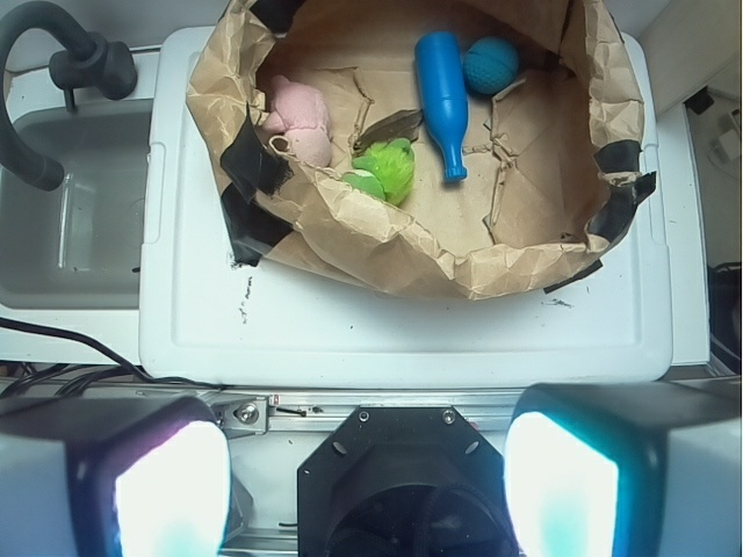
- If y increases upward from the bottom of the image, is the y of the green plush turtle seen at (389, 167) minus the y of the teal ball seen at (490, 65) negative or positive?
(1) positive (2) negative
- (2)
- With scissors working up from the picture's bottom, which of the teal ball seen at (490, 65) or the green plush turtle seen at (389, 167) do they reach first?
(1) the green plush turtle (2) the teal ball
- (1)
